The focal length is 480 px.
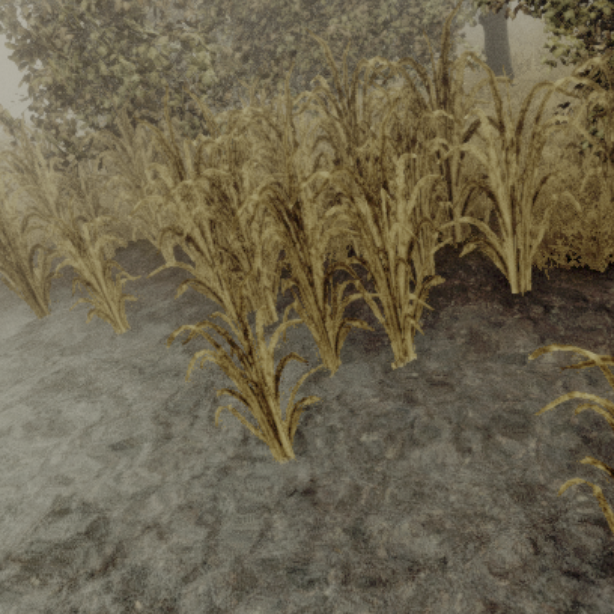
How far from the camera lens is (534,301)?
3.65 metres

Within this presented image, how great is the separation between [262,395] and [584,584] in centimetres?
158

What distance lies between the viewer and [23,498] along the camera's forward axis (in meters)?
3.12

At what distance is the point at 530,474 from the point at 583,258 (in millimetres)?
2008

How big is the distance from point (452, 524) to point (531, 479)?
0.46 metres

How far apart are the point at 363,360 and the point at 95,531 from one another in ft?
6.50

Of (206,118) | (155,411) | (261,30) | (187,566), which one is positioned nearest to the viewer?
(187,566)

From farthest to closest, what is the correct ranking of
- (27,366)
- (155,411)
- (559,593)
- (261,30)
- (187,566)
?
(261,30) → (27,366) → (155,411) → (187,566) → (559,593)

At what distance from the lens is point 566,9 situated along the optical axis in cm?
346

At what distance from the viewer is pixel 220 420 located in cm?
333

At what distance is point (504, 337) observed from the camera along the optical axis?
3390mm

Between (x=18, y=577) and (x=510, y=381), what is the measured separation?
2.99 meters

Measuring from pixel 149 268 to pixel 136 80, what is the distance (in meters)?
2.32

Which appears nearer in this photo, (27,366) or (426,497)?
(426,497)

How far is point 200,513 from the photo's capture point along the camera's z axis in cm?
272

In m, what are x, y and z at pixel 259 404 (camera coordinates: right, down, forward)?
(-0.26, 0.52, 2.65)

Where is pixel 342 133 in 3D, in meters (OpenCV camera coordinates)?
(0.34, -1.71, 4.62)

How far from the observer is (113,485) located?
3040 mm

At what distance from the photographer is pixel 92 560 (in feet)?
8.60

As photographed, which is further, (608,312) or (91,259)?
(91,259)

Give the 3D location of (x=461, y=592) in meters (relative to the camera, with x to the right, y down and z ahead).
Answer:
(0.63, 1.17, 2.12)

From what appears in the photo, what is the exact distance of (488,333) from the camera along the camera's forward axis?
347 cm

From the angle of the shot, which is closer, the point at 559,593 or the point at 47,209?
the point at 559,593
